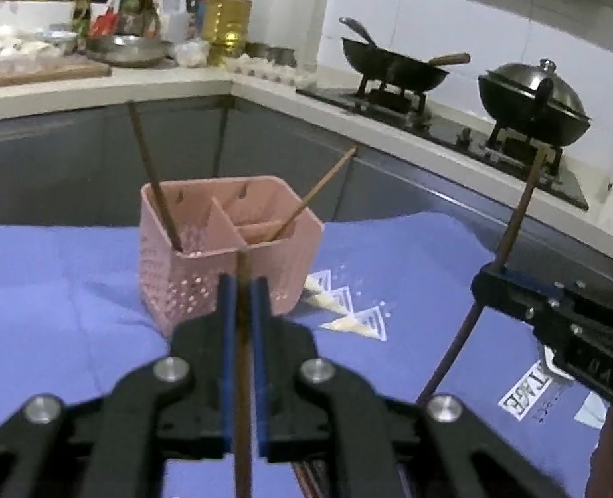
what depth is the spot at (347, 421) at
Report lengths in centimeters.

6.9

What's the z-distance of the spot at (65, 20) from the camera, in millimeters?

936

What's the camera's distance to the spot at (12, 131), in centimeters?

55.4

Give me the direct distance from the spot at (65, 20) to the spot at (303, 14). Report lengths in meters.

0.806

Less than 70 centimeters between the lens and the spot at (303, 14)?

no

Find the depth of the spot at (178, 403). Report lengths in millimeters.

71

